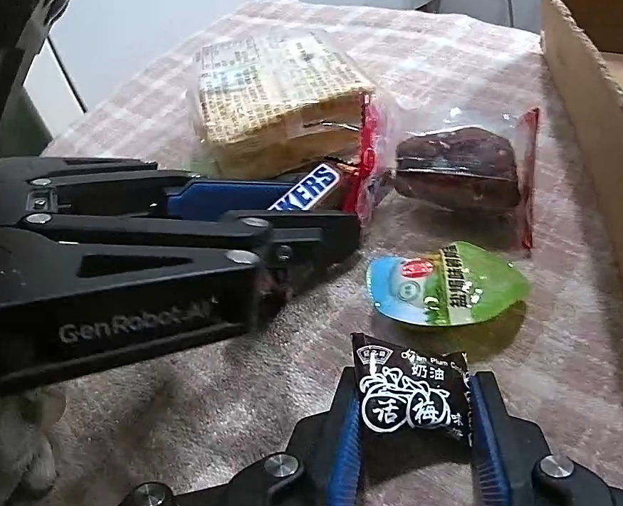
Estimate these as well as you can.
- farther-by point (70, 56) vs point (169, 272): 0.234 meters
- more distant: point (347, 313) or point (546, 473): point (347, 313)
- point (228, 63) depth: 0.242 meters
